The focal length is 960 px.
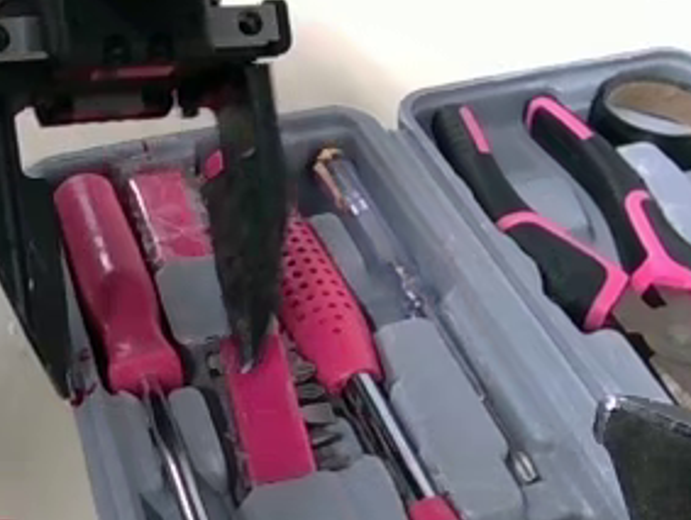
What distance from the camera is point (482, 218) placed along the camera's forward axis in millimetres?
287

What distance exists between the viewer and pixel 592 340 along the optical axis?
0.259 meters

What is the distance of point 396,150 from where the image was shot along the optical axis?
0.310 m

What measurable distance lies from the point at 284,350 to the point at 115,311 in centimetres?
4.6

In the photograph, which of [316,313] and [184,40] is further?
[316,313]

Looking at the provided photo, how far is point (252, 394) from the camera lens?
232mm

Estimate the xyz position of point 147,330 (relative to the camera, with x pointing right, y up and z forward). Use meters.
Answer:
(-0.051, -0.018, 0.244)

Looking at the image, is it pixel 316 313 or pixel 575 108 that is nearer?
pixel 316 313

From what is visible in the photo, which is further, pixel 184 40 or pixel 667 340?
pixel 667 340

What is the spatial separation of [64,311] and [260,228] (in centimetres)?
5.2

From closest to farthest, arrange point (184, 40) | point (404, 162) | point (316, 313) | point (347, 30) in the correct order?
point (184, 40) < point (316, 313) < point (404, 162) < point (347, 30)

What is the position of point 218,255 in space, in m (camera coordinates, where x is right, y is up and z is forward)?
(-0.033, 0.001, 0.249)

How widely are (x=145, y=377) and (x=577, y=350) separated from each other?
0.362 ft

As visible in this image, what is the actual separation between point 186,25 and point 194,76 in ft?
0.062

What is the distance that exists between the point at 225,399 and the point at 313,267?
1.92 inches

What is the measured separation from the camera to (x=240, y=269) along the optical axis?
23.8 centimetres

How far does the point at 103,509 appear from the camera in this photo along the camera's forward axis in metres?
0.207

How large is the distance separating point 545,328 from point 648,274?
0.119ft

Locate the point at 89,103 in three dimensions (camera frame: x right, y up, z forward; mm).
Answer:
(-61, 37, 227)

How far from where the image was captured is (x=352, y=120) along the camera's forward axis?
0.316 meters

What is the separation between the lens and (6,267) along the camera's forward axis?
0.220 m

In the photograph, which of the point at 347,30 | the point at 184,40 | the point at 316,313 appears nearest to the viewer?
the point at 184,40

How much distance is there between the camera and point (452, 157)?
0.318 m
